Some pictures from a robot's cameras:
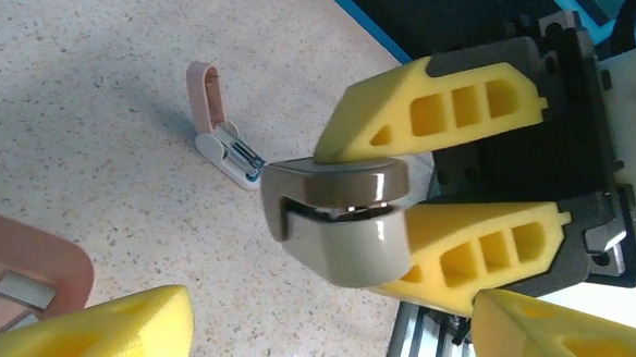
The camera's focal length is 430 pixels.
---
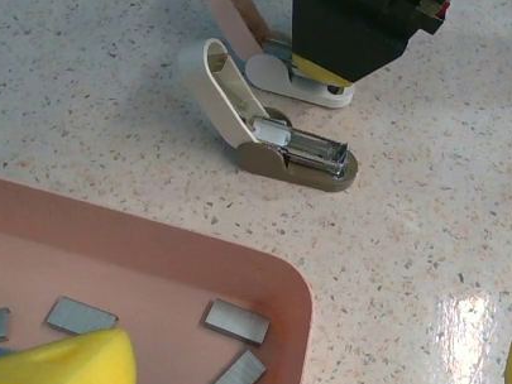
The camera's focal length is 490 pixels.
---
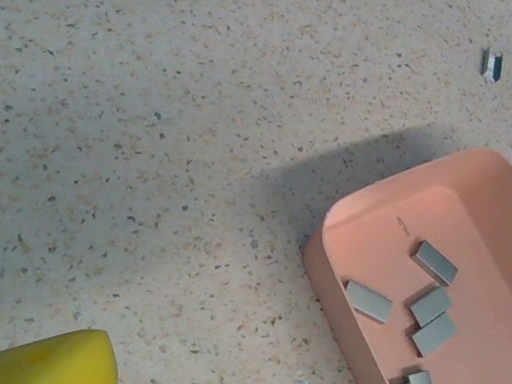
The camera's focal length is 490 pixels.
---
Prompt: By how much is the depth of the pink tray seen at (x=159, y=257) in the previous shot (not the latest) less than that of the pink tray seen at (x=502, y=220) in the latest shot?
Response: 76 mm

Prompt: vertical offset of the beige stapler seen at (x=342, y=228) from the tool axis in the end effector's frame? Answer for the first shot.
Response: 15 mm up

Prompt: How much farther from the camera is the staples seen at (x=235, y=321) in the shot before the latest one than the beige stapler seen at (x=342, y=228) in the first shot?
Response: 122 mm

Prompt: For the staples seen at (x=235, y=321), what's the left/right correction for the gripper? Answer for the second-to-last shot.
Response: 37 mm left

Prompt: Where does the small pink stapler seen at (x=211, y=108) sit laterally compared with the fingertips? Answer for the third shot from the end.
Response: 96 mm left

